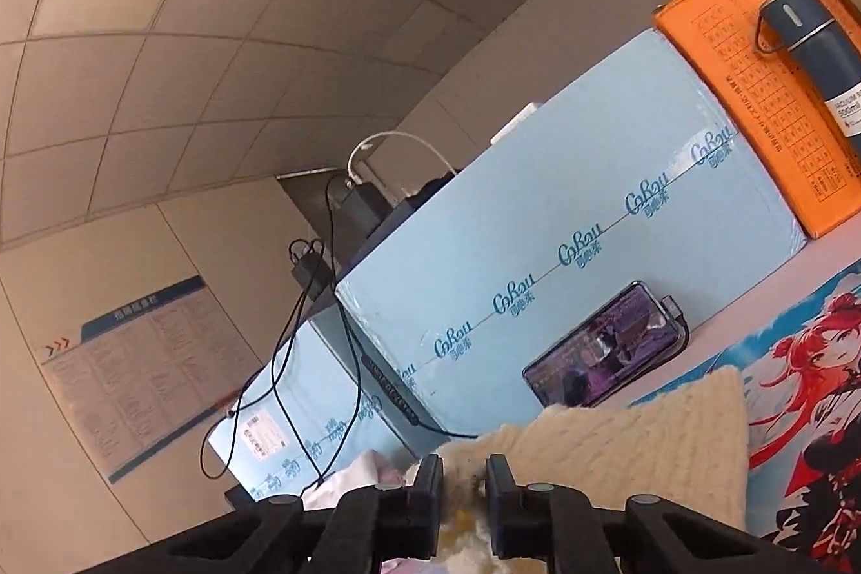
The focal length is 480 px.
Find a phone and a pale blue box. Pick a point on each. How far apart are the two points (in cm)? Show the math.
Phone: pixel (635, 333), depth ≈ 46.4 cm
Pale blue box: pixel (628, 178), depth ≈ 43.8 cm
Gap in the image plane ≈ 15.4 cm
Depth gap = 46.4 - 43.8 = 2.6 cm
Straight-line distance = √(gap in the image plane² + depth gap²) = √(15.4² + 2.6²) = 15.6 cm
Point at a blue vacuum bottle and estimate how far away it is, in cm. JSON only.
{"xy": [814, 39], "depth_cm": 26.5}
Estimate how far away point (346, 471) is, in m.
0.557
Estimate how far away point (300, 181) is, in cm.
383.4
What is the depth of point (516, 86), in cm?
370.8
